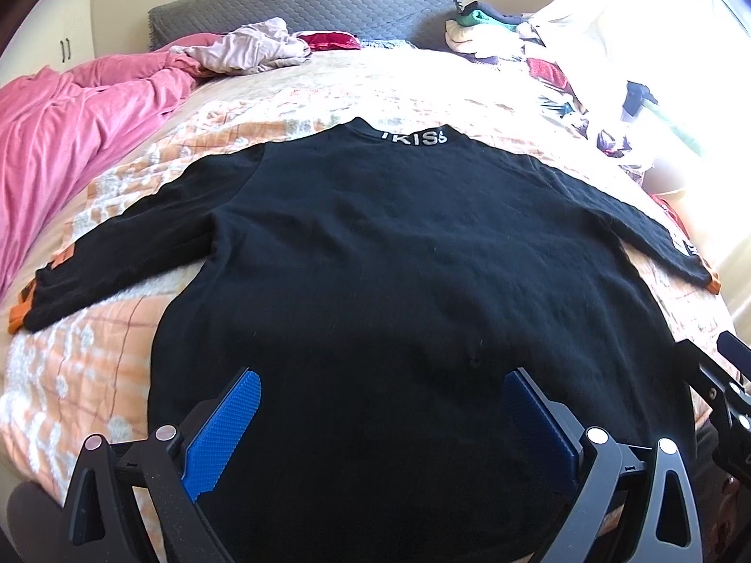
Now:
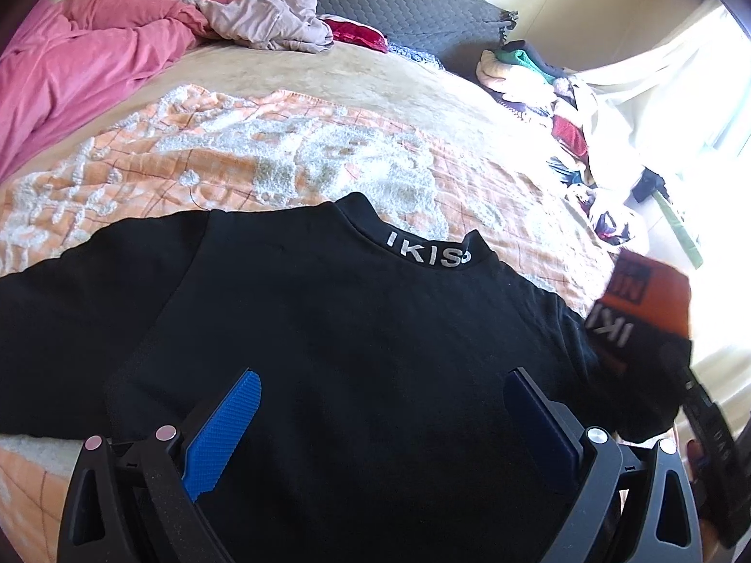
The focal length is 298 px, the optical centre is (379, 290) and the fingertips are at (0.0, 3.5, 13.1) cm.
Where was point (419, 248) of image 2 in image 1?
[405, 137]
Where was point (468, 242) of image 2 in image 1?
[441, 129]
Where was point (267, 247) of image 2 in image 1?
[305, 149]
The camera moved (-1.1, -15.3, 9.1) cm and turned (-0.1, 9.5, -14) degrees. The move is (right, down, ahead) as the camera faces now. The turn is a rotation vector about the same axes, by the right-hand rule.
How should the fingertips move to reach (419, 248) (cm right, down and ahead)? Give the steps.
Match in image 1: (405, 137)
Lens distortion: too large to triangulate
Depth by eye: about 26.0 cm
Right of the camera = (x - centre x) * depth / focal length = (419 - 379) * 26.0 / 298 = 3.5 cm
Down from the camera = (y - centre y) * depth / focal length = (248 - 290) * 26.0 / 298 = -3.7 cm
Offset = (right, down, depth) - fingertips = (3.5, -3.7, 26.0) - (0.0, 3.5, 13.1) = (3.5, -7.2, 12.9) cm
Between the fingers? no
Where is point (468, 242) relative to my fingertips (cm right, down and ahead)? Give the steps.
Match in image 1: (441, 129)
Lens distortion: too large to triangulate
Depth by eye: about 28.2 cm
Right of the camera: about 8.8 cm
Down from the camera: about -4.8 cm
Offset = (right, down, depth) - fingertips = (8.8, -4.8, 28.2) - (0.0, 3.5, 13.1) = (8.8, -8.3, 15.1) cm
Between the fingers? no
